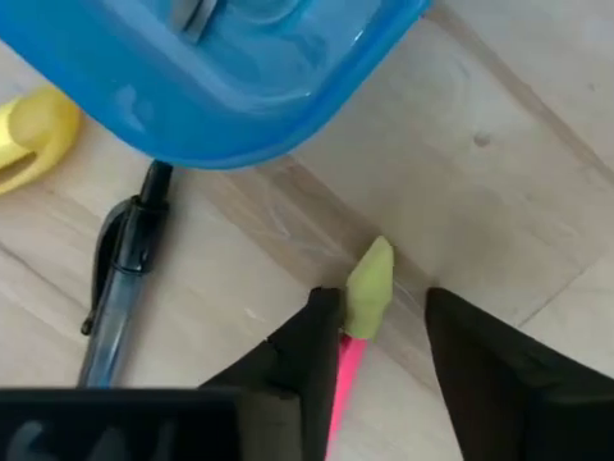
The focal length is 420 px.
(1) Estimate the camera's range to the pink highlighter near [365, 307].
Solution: 0.094 m
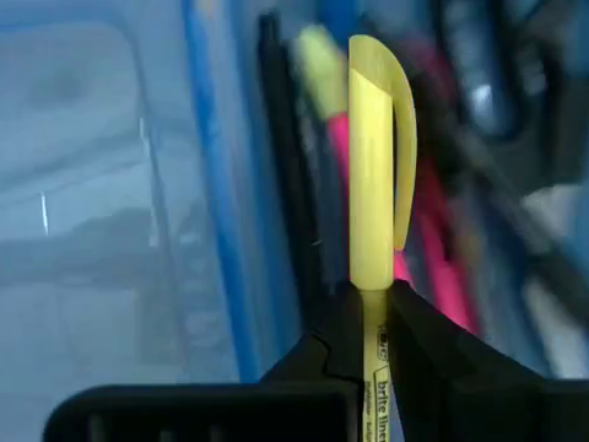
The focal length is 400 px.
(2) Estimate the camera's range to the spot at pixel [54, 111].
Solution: 0.127 m
